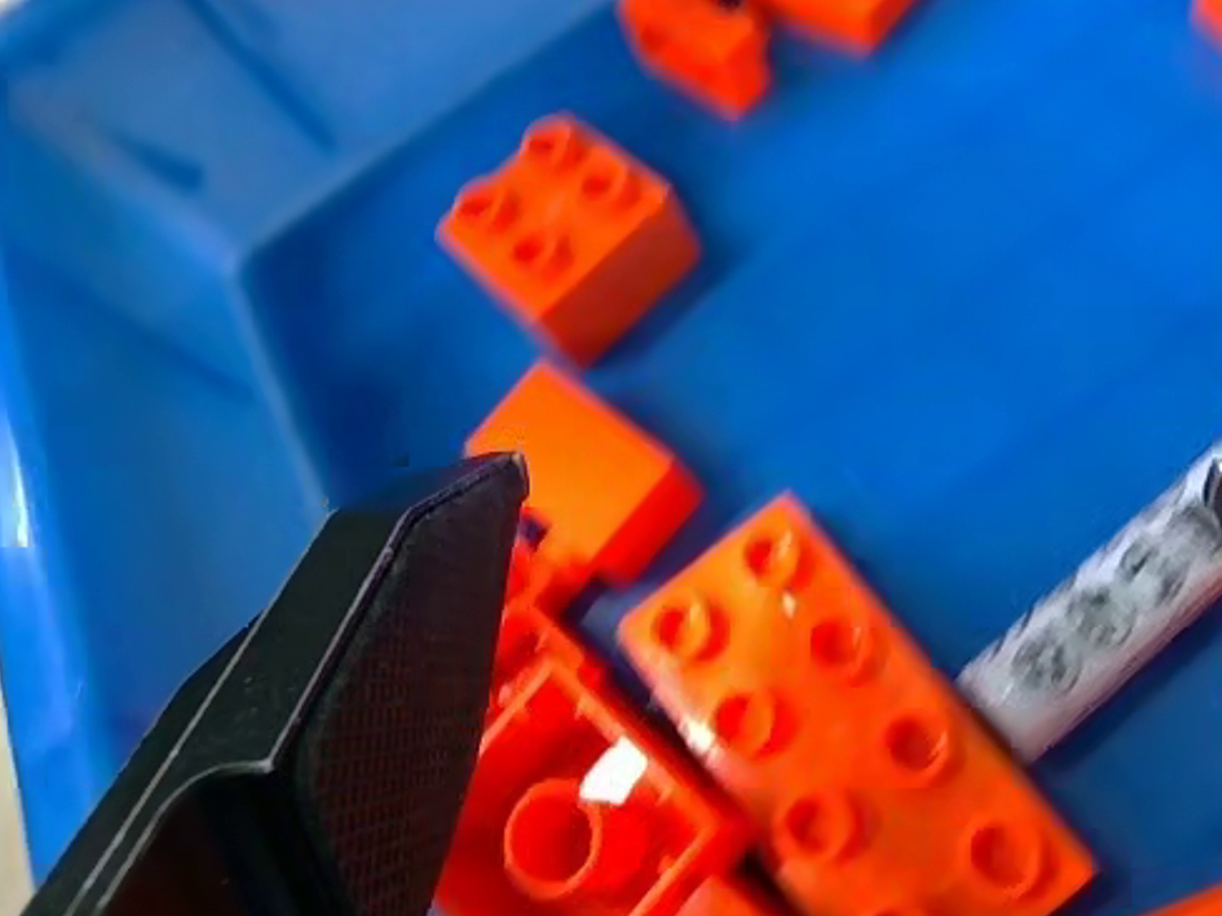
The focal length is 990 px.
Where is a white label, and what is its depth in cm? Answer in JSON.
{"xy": [1040, 678], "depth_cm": 12.2}
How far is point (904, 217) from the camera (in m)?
0.17
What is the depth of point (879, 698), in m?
0.12
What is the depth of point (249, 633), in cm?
6.6
